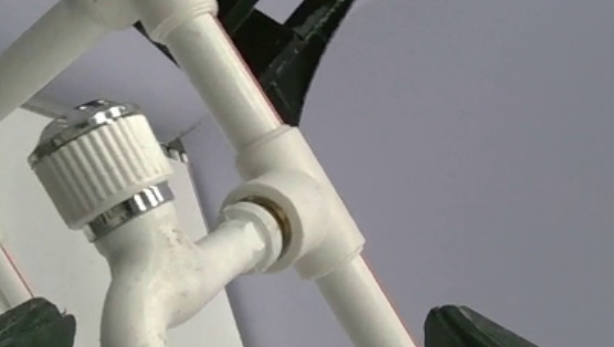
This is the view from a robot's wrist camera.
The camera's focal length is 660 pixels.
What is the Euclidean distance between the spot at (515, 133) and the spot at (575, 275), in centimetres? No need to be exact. approx 17 cm
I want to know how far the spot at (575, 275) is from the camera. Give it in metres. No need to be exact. Approximately 0.69 m.
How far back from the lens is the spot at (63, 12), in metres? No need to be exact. Somewhere near 0.30 m.
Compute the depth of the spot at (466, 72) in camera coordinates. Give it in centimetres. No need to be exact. Approximately 81 cm.
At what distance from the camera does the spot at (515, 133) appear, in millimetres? Looks like 759 mm.
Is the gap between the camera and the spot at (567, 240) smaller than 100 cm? yes
